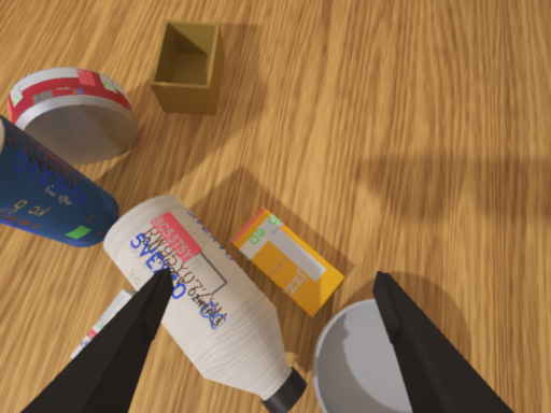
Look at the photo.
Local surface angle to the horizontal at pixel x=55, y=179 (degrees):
90
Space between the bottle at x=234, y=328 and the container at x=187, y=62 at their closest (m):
0.10
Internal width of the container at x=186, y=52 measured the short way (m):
0.05
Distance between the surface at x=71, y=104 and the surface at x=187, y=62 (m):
0.14
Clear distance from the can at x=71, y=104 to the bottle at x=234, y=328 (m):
0.08
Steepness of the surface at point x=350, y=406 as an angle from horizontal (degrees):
0
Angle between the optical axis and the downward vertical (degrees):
18
